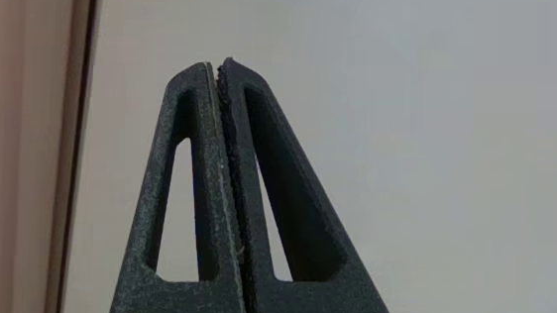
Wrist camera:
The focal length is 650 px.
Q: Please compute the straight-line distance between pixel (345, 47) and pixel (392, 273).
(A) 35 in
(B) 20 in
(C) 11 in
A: (C) 11 in
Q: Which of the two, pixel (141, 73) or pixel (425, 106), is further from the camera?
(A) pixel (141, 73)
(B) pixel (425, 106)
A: (B) pixel (425, 106)
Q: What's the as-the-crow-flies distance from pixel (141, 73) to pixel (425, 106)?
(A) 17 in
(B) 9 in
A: (B) 9 in
